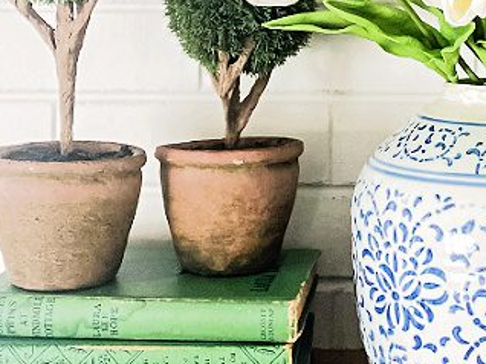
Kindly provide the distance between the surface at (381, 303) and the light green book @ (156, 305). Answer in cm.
Around 13cm
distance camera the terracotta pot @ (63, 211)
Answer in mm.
Around 889mm
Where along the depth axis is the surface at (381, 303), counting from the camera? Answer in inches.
Around 34in
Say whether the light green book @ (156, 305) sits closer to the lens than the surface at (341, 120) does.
Yep
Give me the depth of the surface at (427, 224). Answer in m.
Around 0.84m
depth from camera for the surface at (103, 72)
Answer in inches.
Around 41in
